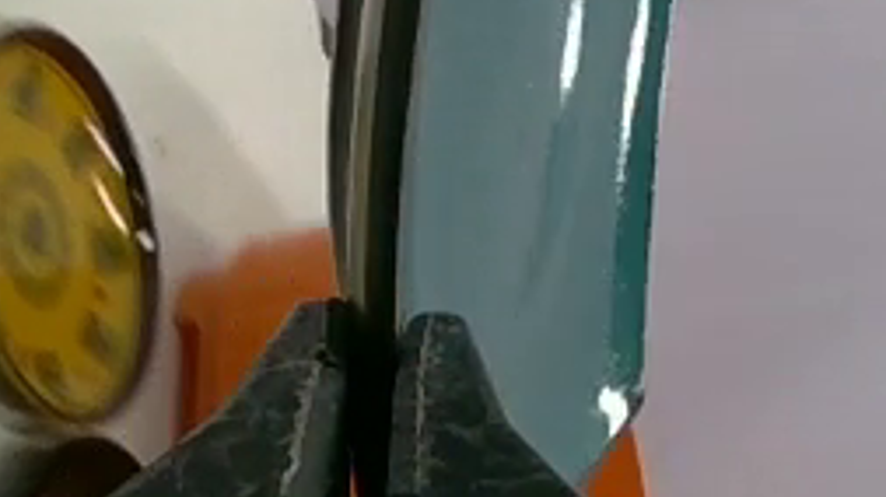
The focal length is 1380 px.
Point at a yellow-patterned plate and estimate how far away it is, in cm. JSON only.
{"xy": [68, 327], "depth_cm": 52.4}
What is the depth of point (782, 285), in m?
1.017
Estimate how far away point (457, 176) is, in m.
0.137
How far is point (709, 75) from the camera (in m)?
1.088
